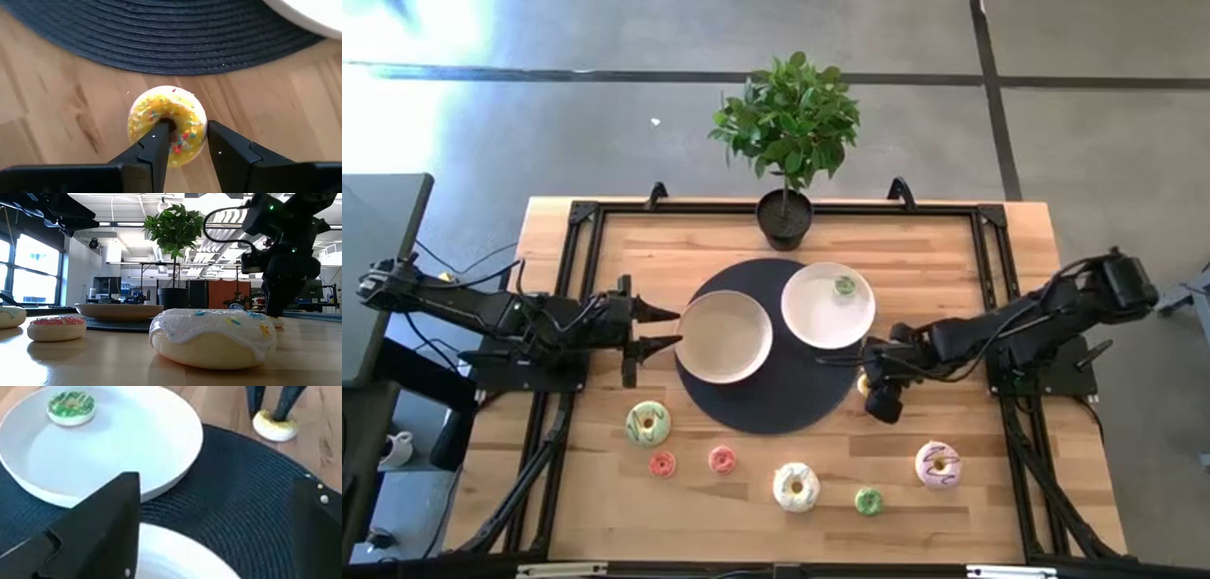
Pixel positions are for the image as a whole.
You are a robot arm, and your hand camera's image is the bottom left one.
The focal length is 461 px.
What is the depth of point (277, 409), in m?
0.492
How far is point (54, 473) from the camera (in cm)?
41.7
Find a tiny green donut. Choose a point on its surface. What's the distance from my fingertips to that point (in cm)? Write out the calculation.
Where the fingertips would meet: pixel (224, 499), depth ≈ 11.0 cm
Tiny green donut: pixel (69, 406), depth ≈ 48.4 cm
Forward = object depth - fingertip depth = 48.4 - 11.0 = 37.4 cm
Right of the fingertips ≈ -12.8 cm
Down from the fingertips ≈ -3.2 cm
Straight-line distance = sqrt(forward^2 + right^2 + down^2) = sqrt(37.4^2 + (-12.8)^2 + (-3.2)^2) = 39.7 cm
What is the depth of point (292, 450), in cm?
48.2
